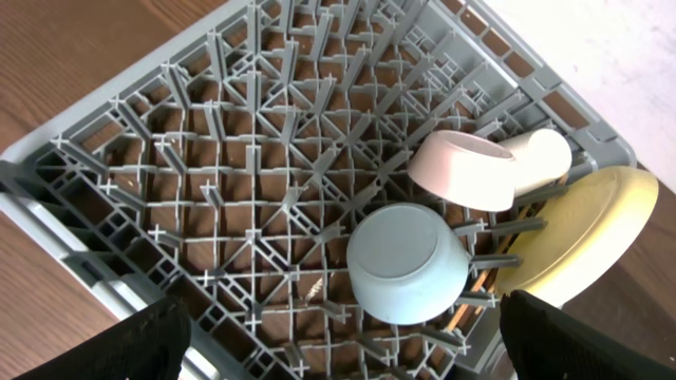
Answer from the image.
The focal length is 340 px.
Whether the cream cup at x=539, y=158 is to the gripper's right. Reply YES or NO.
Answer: YES.
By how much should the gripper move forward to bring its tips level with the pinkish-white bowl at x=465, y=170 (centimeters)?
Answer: 23.7
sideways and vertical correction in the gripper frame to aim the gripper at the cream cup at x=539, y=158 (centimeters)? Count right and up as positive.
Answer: [21.5, -5.9]
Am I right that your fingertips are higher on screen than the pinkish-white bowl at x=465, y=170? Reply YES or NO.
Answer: NO.
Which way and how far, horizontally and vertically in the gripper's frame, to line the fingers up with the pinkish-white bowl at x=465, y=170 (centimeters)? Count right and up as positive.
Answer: [12.1, -5.6]
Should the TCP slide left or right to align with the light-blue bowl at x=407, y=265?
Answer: right
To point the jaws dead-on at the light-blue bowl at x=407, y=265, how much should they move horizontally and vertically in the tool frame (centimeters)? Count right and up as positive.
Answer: [5.8, -11.7]
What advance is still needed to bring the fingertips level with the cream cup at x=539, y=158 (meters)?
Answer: 0.277
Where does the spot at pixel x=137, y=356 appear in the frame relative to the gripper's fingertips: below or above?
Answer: Below.
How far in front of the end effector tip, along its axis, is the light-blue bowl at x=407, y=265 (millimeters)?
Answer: 168
